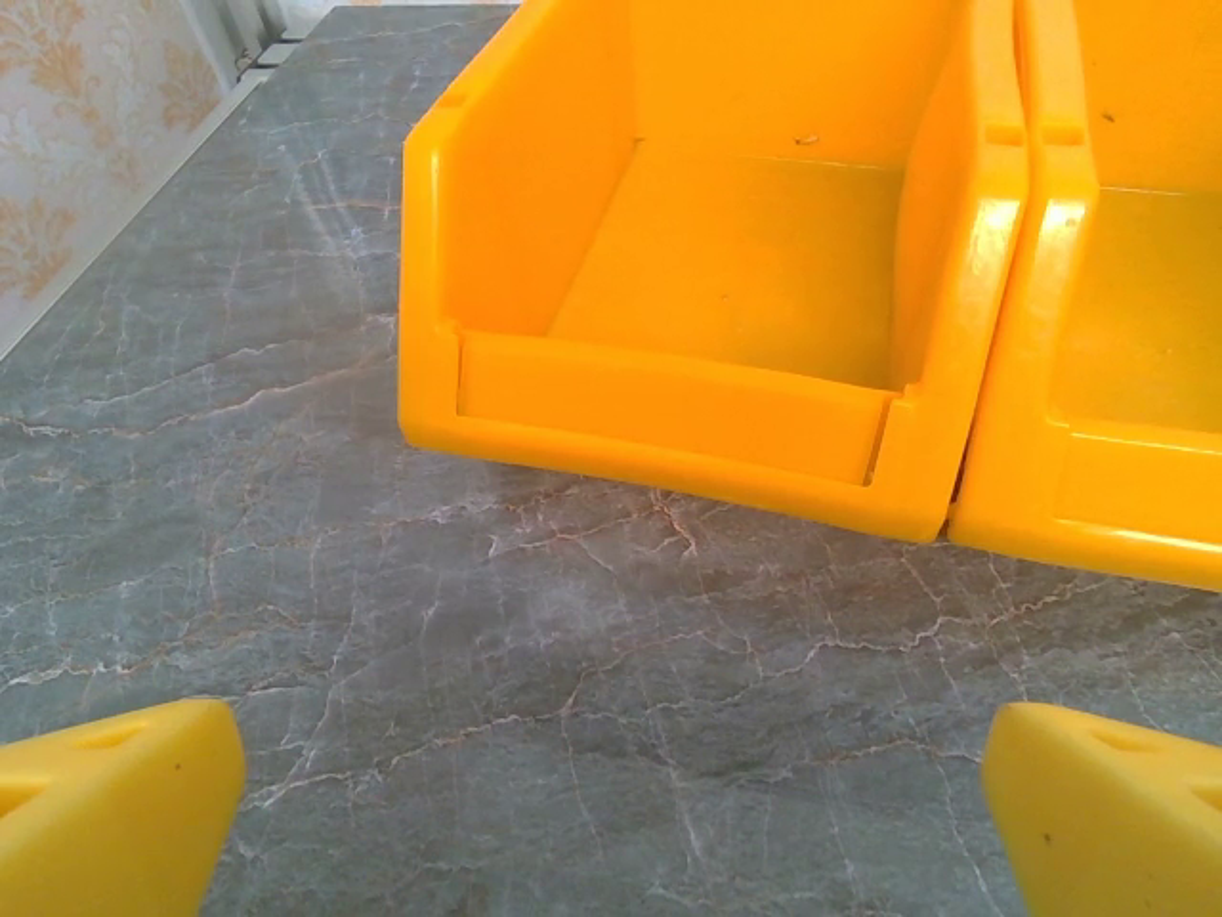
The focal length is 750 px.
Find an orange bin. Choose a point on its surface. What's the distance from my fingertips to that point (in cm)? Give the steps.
Where the fingertips would meet: at (611, 738), depth: about 9.4 cm
Orange bin: at (711, 230), depth: about 25.2 cm
Forward = object depth - fingertip depth = 25.2 - 9.4 = 15.8 cm
Right of the fingertips: about 3.6 cm
Down from the fingertips: about -11.2 cm
Total distance = sqrt(forward^2 + right^2 + down^2) = sqrt(15.8^2 + 3.6^2 + (-11.2)^2) = 19.7 cm
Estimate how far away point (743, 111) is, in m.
0.264
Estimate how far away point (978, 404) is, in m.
0.140
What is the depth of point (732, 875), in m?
0.139
